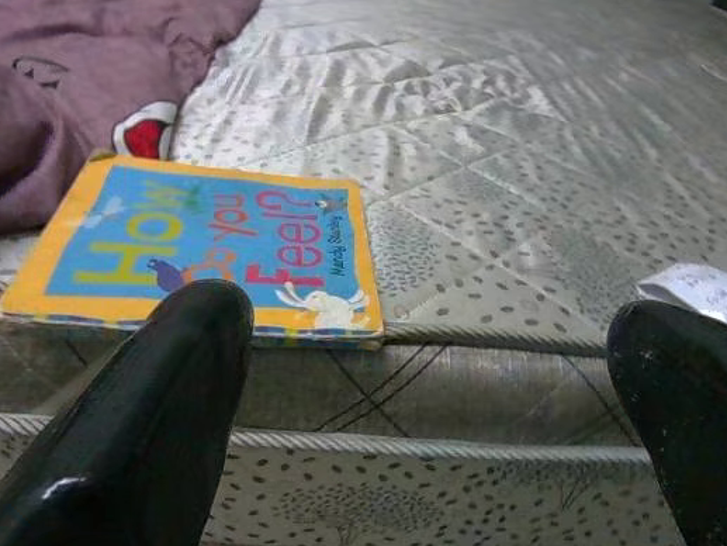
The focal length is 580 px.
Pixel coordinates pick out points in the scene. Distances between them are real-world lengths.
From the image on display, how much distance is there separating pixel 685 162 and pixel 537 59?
309 mm

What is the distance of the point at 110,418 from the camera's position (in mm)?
63

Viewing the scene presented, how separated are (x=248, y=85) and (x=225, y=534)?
412 mm

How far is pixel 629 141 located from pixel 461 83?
0.202 m

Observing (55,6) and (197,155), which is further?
(55,6)

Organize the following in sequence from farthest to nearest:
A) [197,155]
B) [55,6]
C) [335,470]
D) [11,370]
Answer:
[55,6]
[197,155]
[335,470]
[11,370]

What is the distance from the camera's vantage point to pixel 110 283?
304 millimetres

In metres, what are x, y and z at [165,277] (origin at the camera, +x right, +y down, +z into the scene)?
(-0.108, 0.003, 0.315)

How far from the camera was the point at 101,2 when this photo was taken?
650mm

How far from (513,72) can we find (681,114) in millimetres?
222

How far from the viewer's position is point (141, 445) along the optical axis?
6.2 cm

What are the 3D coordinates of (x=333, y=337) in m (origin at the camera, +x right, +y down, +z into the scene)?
(-0.015, 0.034, 0.298)

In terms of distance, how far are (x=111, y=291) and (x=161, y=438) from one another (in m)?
0.257

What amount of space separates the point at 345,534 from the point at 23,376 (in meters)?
0.225

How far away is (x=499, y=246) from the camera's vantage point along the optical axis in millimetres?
400

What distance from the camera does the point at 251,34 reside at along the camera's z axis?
702 mm

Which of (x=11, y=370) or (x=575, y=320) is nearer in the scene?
(x=11, y=370)

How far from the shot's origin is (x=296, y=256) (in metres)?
0.348

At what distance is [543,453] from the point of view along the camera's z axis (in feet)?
1.094

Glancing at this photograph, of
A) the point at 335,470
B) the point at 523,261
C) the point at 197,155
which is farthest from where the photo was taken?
the point at 197,155

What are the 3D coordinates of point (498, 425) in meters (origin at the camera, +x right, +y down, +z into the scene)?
(0.079, 0.090, 0.328)

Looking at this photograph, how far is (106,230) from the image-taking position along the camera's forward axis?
0.339 metres

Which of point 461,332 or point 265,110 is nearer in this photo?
point 461,332
